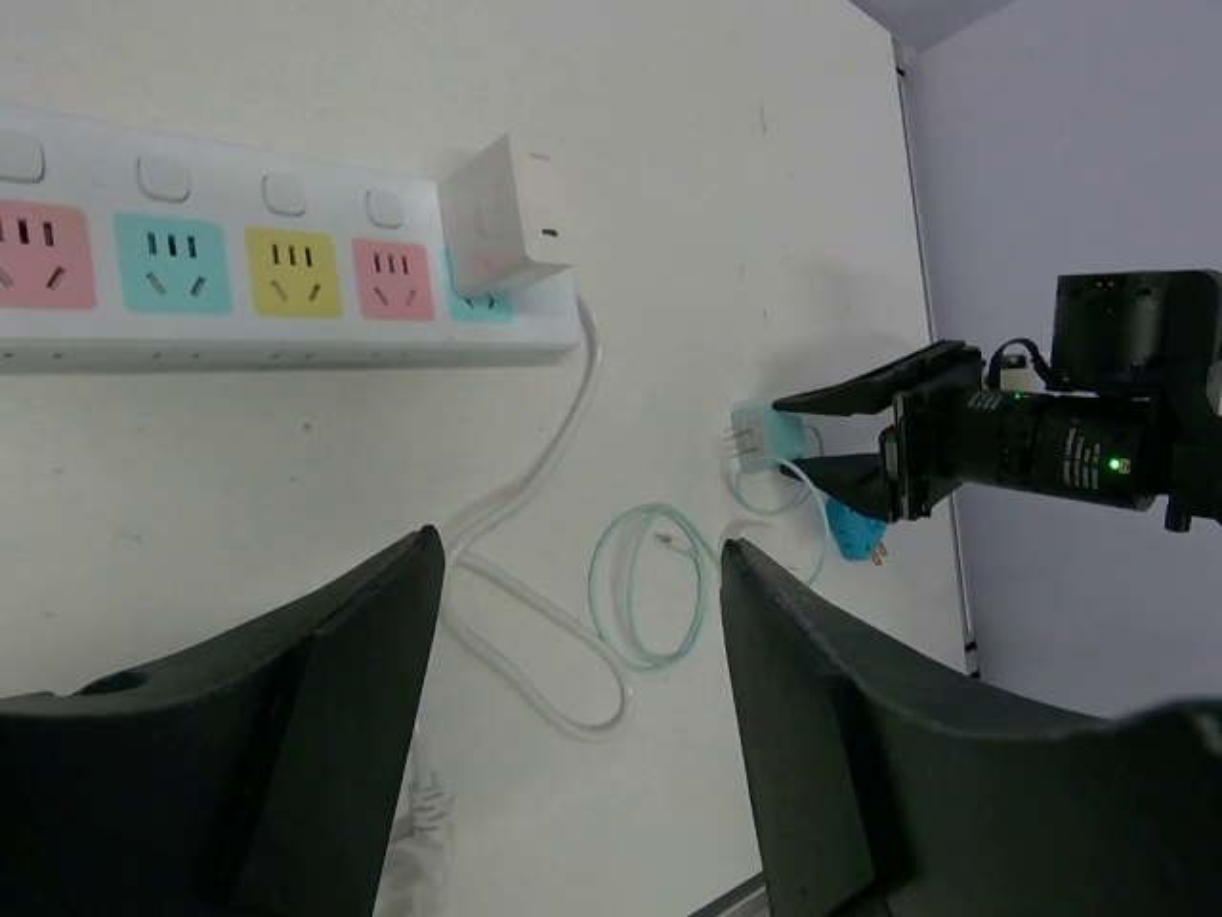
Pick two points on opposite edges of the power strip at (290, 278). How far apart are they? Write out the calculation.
Real size ≈ 8.0 cm
Opposite edges: (290, 157), (290, 365)
Size in pixels = 365 − 157 = 208 px
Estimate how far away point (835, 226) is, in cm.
62.0
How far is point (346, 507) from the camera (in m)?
0.322
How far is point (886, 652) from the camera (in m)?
0.089
